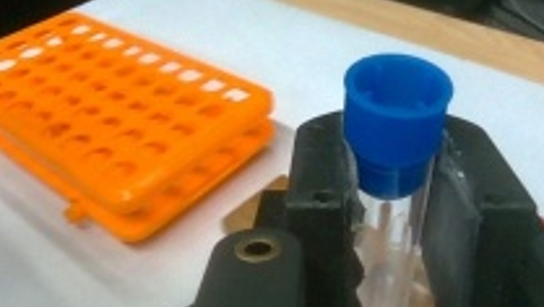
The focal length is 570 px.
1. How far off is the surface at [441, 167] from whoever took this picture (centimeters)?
approximately 8.0 cm
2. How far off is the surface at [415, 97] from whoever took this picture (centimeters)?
approximately 7.6 cm
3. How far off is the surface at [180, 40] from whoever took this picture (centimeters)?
approximately 54.0 cm
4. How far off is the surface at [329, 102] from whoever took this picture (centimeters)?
approximately 42.8 cm
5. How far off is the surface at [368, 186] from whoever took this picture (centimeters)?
approximately 8.0 cm
